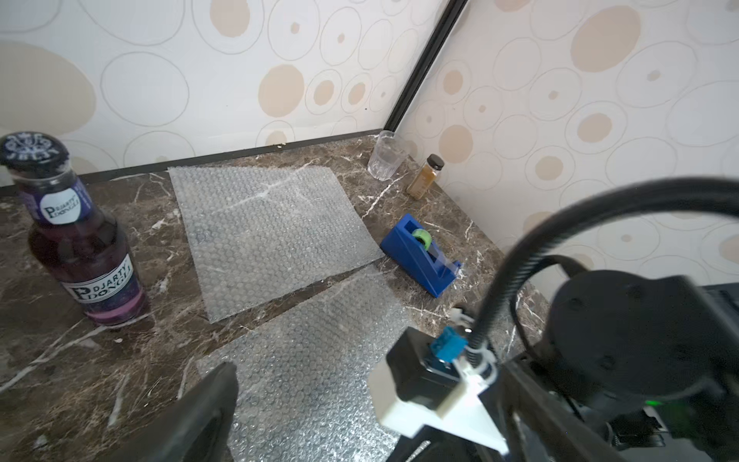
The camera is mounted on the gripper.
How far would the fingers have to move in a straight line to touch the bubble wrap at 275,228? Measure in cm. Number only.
38.8
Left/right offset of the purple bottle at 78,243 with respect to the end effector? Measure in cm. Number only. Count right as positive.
-21.4
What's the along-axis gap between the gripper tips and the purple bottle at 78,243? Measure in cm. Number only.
10.5
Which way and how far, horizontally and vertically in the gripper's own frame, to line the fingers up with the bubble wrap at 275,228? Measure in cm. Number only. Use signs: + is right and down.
-15.6, 11.0
